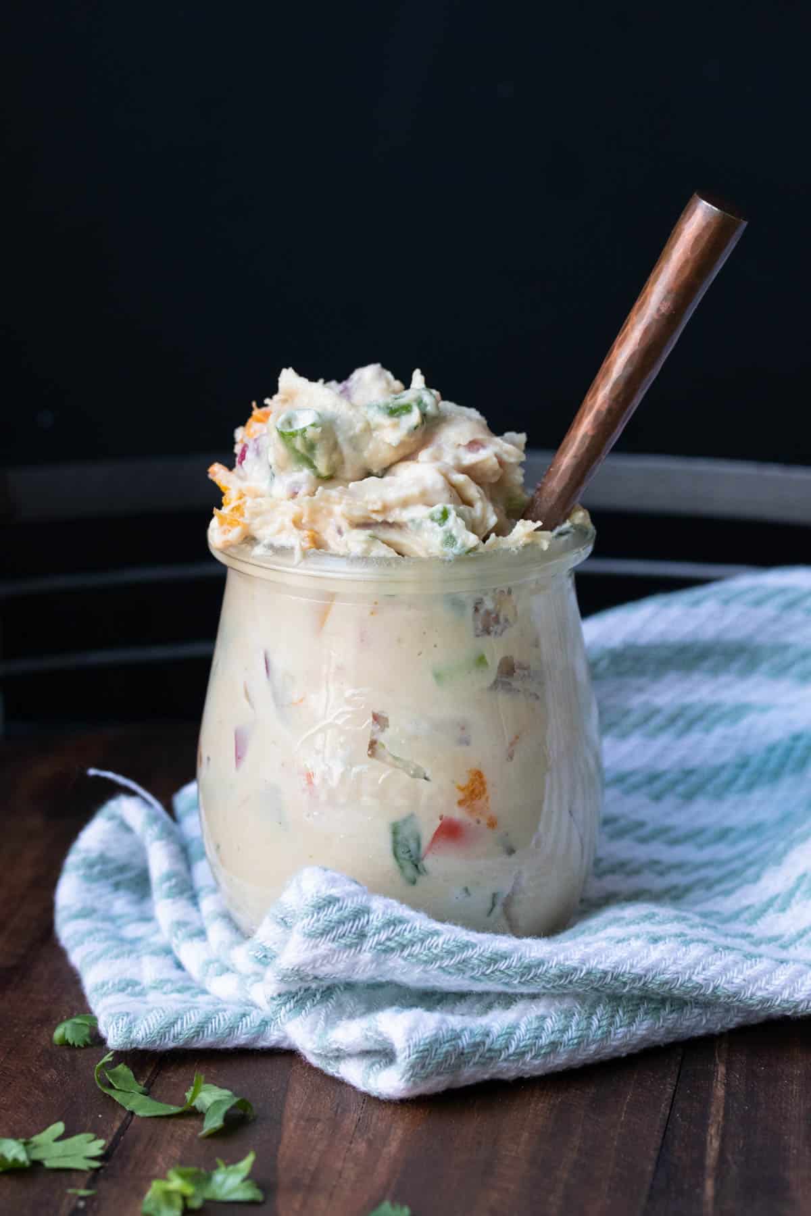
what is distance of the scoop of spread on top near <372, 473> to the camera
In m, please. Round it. 0.44 meters
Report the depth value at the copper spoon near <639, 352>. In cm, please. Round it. 43 centimeters
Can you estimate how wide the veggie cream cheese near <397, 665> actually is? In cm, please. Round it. 7 centimeters
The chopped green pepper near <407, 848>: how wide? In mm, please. 5 millimeters
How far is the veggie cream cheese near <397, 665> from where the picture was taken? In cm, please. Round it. 43 centimeters
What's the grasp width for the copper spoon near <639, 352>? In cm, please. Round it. 1 centimeter
